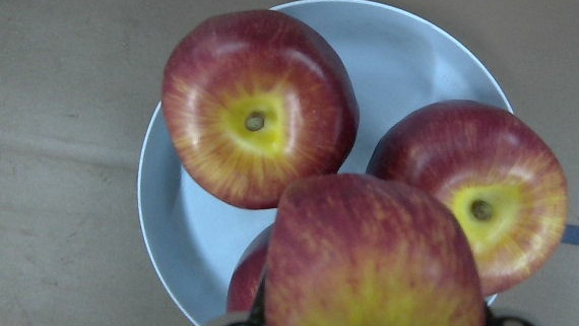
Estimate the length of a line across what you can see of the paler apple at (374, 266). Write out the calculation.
Actual span: about 5.2 cm
Edge pixels: (266, 266), (474, 266)
Span in the image = 474 - 266 = 208 px
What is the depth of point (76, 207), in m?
0.239
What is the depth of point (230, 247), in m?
0.235
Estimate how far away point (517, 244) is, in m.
0.170
